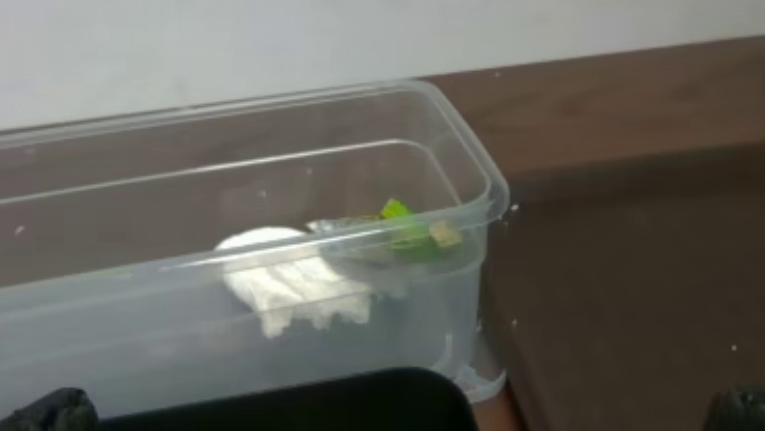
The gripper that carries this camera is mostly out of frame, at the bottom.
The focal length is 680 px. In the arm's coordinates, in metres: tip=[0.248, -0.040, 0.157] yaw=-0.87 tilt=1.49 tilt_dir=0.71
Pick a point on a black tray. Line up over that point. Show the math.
Black tray: at (328, 425)
Spot straight below the gripper: below the picture
Gap right in the picture ~ -0.033 m
Gap up in the picture ~ 0.116 m
Picture right, in the arm's axes = (cos(yaw), sin(yaw)) = (cos(-0.87), sin(-0.87)) = (0.645, -0.764)
Picture up, in the arm's axes = (-sin(yaw), cos(yaw)) = (0.764, 0.645)
Move = gap right * picture right + gap up * picture up = -0.033 * (0.645, -0.764) + 0.116 * (0.764, 0.645) = (0.067, 0.100) m
New position = tip + move = (0.248, -0.040) + (0.067, 0.100) = (0.315, 0.060) m
Distance to move = sqrt(0.067**2 + 0.100**2) = 0.120 m
Lined up to begin with (within 0.02 m)? 0.120 >= 0.02, so no
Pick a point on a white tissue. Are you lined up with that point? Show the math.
White tissue: at (293, 289)
Spot straight below the gripper: below the picture
Gap right in the picture ~ -0.044 m
Gap up in the picture ~ 0.138 m
Picture right, in the arm's axes = (cos(yaw), sin(yaw)) = (cos(-0.87), sin(-0.87)) = (0.645, -0.764)
Picture up, in the arm's axes = (-sin(yaw), cos(yaw)) = (0.764, 0.645)
Move = gap right * picture right + gap up * picture up = -0.044 * (0.645, -0.764) + 0.138 * (0.764, 0.645) = (0.077, 0.123) m
New position = tip + move = (0.248, -0.040) + (0.077, 0.123) = (0.325, 0.083) m
Distance to move = sqrt(0.077**2 + 0.123**2) = 0.145 m
Lined up (within 0.02 m)? 0.145 >= 0.02, so no
